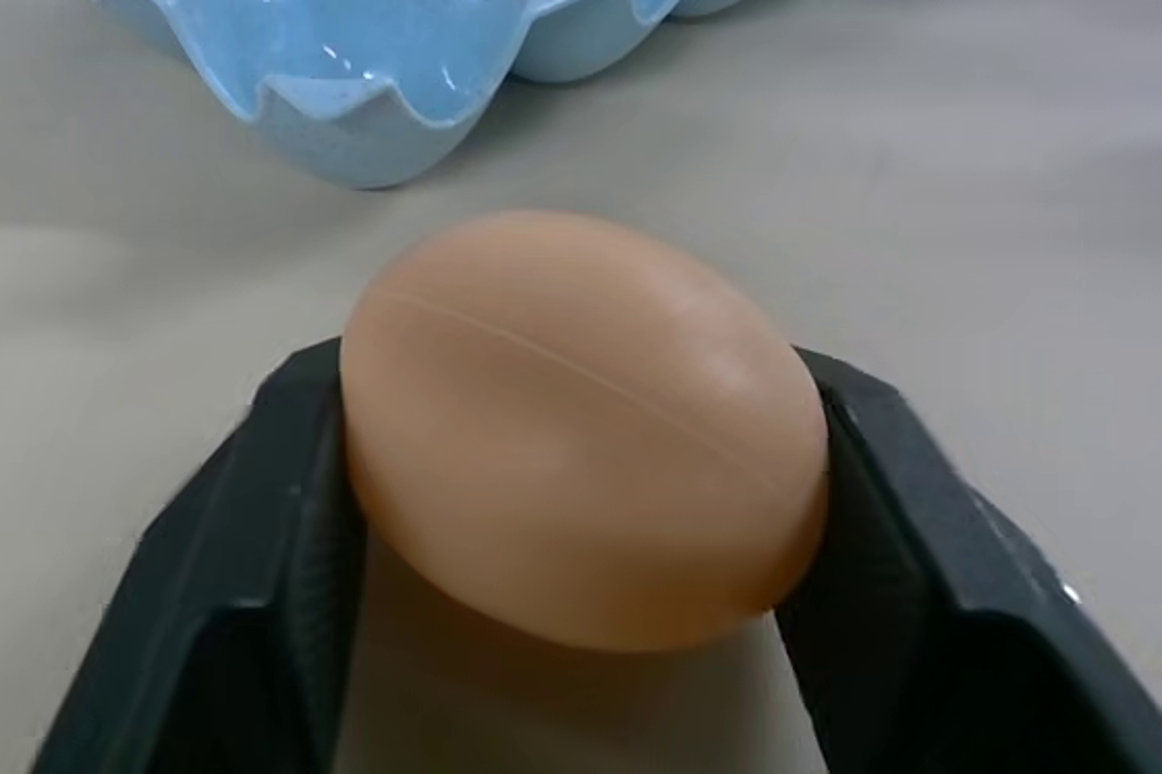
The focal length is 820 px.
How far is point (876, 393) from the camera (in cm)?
7.7
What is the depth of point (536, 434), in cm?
6.8
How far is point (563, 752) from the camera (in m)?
0.072
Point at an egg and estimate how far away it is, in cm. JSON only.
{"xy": [590, 434], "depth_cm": 6.8}
